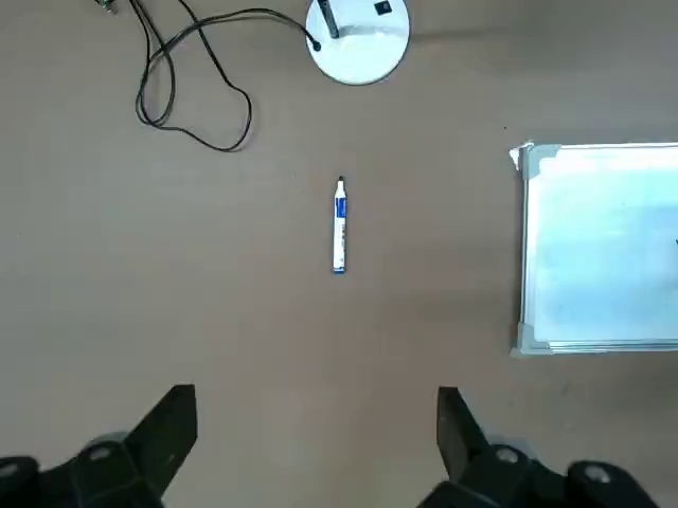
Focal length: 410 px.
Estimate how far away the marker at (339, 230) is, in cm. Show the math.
True size ≈ 13.6 cm
Edge pixels: (338, 273), (341, 177)
Size in the image = √((341 − 338)² + (273 − 177)²) = 96 px
Distance from the camera = focal length × true size ÷ size in the image = 410 × 13.6 ÷ 96 = 58.1 cm
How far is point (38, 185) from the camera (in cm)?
59.3
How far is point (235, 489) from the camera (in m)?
0.64
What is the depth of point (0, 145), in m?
0.59
